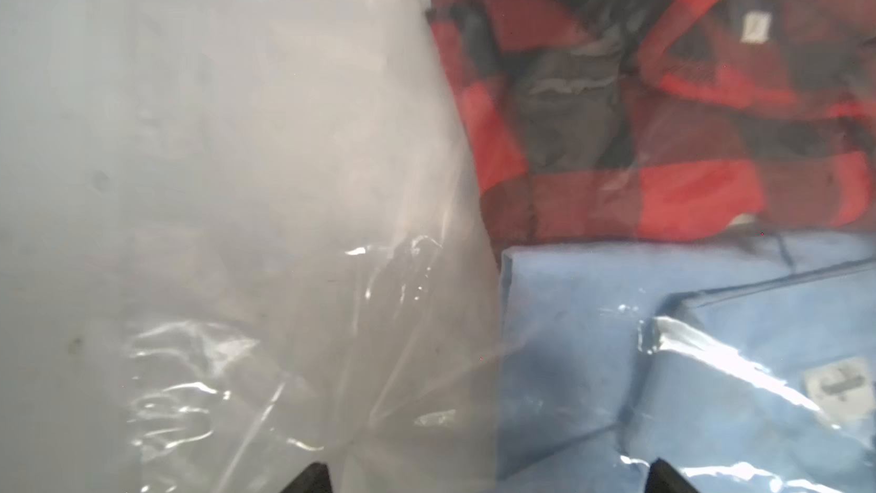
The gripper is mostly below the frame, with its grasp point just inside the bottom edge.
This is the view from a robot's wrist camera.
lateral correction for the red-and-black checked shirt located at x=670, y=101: right
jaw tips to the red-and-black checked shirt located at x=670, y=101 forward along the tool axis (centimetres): 6.6
